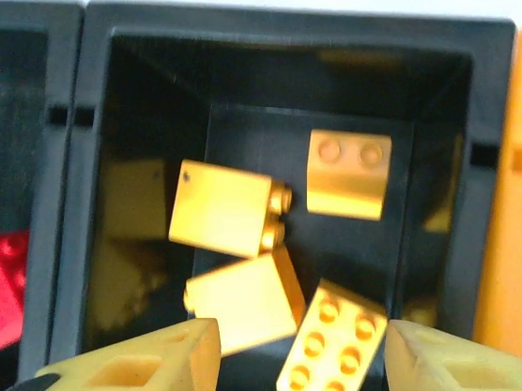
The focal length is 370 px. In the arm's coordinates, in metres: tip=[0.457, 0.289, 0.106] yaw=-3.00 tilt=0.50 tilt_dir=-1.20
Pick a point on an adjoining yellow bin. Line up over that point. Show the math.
Adjoining yellow bin: pixel (521, 121)
Going straight down, the gripper lands at: (321, 288)
Error right in the picture: about 0.053 m
Error up in the picture: about 0.054 m
Picture right, in the arm's axes = (cos(yaw), sin(yaw)) = (cos(-3.00), sin(-3.00)) = (-0.990, -0.141)
Picture up, in the arm's axes = (-sin(yaw), cos(yaw)) = (0.141, -0.990)
Move = error right * picture right + error up * picture up = 0.053 * (-0.990, -0.141) + 0.054 * (0.141, -0.990) = (-0.045, -0.061) m
Target = tip + move = (0.457, 0.289) + (-0.045, -0.061) = (0.412, 0.228) m
Length of the move = sqrt((-0.045)^2 + (-0.061)^2) = 0.076 m
Lined up already (within 0.02 m)? 0.076 >= 0.02, so no
